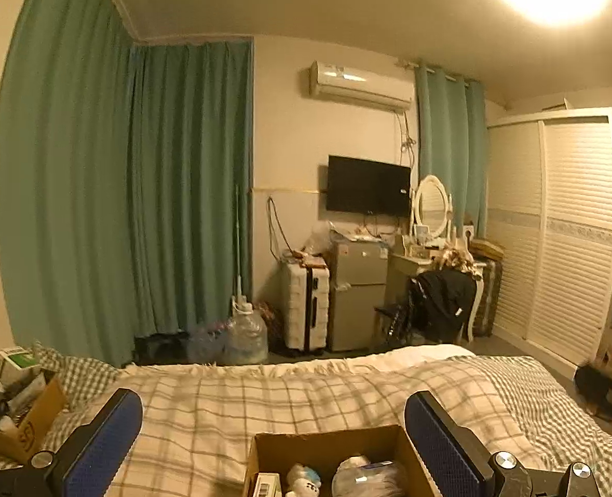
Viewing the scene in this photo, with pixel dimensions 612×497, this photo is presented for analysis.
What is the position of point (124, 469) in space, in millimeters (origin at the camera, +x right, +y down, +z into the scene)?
(-244, 294, 302)

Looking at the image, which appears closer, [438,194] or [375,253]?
[375,253]

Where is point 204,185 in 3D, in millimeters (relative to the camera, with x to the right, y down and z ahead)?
(-751, -493, 2296)

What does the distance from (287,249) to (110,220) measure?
132.1 centimetres

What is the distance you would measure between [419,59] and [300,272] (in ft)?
7.544

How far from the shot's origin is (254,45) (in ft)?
7.439

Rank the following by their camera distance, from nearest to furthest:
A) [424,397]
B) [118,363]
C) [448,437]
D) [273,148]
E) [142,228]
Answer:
[448,437] → [424,397] → [118,363] → [142,228] → [273,148]

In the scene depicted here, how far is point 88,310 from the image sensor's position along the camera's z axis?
133.3 centimetres

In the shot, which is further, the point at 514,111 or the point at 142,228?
the point at 514,111

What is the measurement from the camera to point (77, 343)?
111.8 cm

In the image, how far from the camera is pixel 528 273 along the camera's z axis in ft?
7.497

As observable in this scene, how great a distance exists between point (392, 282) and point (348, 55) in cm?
198.3

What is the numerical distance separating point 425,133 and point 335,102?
2.784ft

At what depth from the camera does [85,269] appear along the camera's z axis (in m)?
1.336

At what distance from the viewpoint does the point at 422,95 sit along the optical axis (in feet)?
8.409

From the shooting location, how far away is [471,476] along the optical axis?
5.8 cm

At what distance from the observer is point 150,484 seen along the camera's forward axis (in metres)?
0.295

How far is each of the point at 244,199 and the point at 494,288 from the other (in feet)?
7.491

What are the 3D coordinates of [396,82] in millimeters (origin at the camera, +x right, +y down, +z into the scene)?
(786, -1433, 2387)

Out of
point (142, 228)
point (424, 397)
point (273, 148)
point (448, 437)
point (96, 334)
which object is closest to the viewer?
point (448, 437)

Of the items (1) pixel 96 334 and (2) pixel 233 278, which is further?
(2) pixel 233 278

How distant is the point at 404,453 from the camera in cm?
35.9

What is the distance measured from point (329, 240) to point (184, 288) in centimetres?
117.7
